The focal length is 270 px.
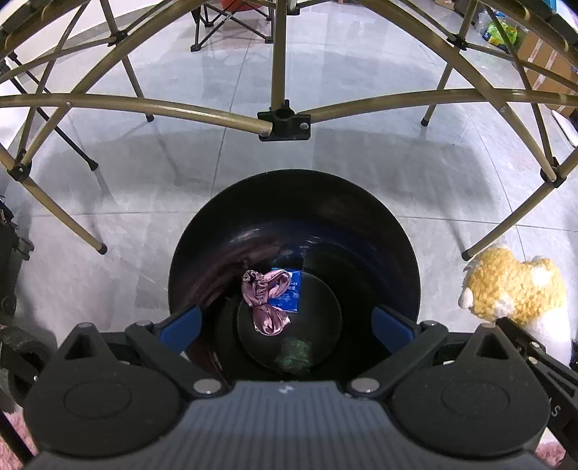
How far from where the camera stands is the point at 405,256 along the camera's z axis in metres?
0.23

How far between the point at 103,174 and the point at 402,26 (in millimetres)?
759

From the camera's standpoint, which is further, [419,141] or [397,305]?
[419,141]

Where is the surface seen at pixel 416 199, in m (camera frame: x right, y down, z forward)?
(0.303, -0.099, 0.581)

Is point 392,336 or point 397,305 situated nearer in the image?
point 392,336

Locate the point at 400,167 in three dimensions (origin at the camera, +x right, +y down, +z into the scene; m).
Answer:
(0.280, -0.187, 0.619)

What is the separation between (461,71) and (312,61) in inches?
33.39

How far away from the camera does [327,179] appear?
260 mm

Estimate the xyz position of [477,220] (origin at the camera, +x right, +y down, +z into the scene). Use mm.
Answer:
(483, -55, 566)

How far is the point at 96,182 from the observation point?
597 mm

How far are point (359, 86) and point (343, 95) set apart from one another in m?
0.09

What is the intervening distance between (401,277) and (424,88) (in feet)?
2.95

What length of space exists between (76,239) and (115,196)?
153 mm

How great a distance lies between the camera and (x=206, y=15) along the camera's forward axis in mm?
957

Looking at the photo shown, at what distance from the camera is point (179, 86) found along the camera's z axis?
2.479 feet

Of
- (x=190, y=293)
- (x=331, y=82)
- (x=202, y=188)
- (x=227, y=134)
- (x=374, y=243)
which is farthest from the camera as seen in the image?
(x=331, y=82)

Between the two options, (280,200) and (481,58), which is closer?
(280,200)

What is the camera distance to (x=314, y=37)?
91.5cm

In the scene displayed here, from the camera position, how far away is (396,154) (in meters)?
0.64

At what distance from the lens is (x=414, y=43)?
0.98m

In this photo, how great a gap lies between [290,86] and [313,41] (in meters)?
0.40

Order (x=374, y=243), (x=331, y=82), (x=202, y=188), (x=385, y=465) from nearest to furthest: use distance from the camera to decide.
(x=385, y=465) < (x=374, y=243) < (x=202, y=188) < (x=331, y=82)

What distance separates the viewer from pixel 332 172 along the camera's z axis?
605mm
